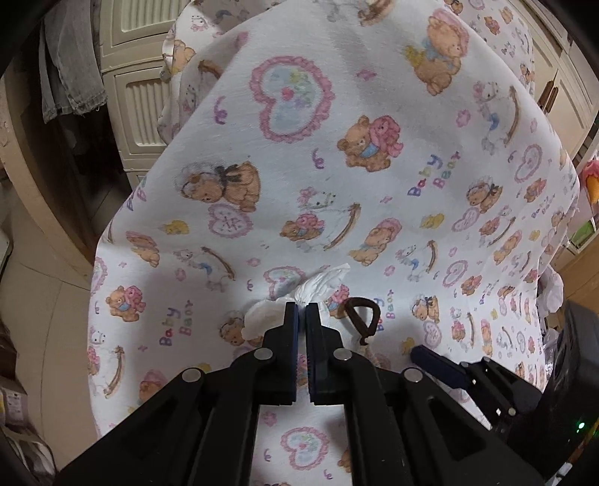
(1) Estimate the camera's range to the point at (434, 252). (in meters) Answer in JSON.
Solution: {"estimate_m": 0.169}
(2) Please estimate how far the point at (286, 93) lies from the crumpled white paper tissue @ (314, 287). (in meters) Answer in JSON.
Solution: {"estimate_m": 0.119}
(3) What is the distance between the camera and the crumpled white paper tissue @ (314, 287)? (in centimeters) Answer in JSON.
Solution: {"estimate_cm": 15.4}
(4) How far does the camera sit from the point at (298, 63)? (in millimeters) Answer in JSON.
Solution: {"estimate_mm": 62}
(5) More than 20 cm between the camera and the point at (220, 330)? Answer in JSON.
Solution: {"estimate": false}
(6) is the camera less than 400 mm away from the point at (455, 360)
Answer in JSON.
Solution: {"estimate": true}
